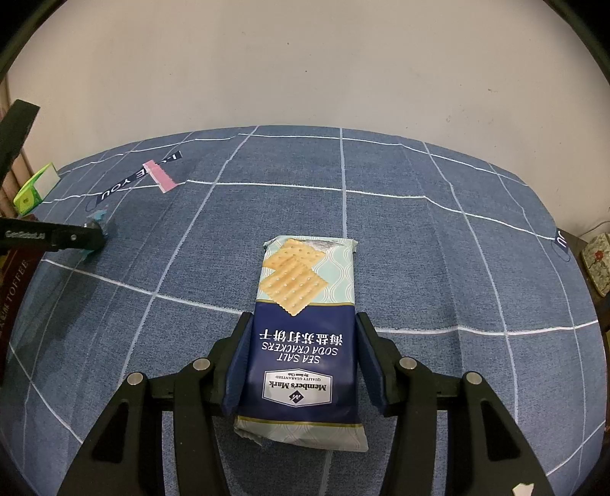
The z-distance from the camera to the plain pale wall located at (305, 68) is 24.6 cm.
A string stretched from the cracker pack located at (303, 335) to the plain pale wall located at (305, 68) would measure 33.0 cm.
Looking through the camera, the cracker pack located at (303, 335) is about 10.5 cm away.
The camera is separated from the tabletop located at (419, 236) by 16.9 cm.
The camera's distance to the point at (264, 162) is greater than its distance to the point at (275, 344) by 13.5 cm.
